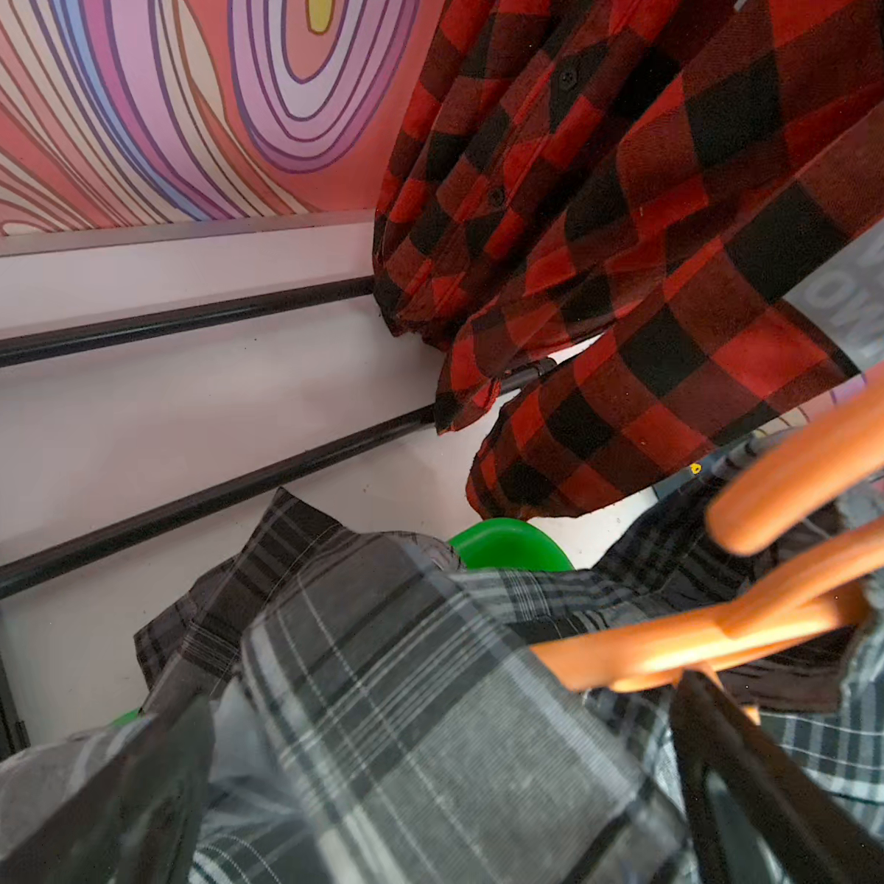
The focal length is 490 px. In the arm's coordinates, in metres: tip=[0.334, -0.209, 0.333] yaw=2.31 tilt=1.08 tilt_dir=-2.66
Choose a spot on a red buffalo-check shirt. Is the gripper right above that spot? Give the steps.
Red buffalo-check shirt: at (632, 229)
Spot straight below the gripper: (231, 748)
Offset right in the image ≈ 0.149 m
Offset up in the image ≈ 0.244 m
Image right, in the arm's axes = (cos(yaw), sin(yaw)) = (cos(2.31), sin(2.31)) = (-0.674, 0.739)
Image up, in the arm's axes = (-sin(yaw), cos(yaw)) = (-0.739, -0.674)
Move = offset right * image right + offset up * image up = 0.149 * (-0.674, 0.739) + 0.244 * (-0.739, -0.674) = (-0.281, -0.054) m
Target = tip + move = (0.334, -0.209) + (-0.281, -0.054) = (0.053, -0.263) m
Length of the move = sqrt((-0.281)^2 + (-0.054)^2) = 0.286 m
Lined up (within 0.02 m)? 0.286 >= 0.02, so no
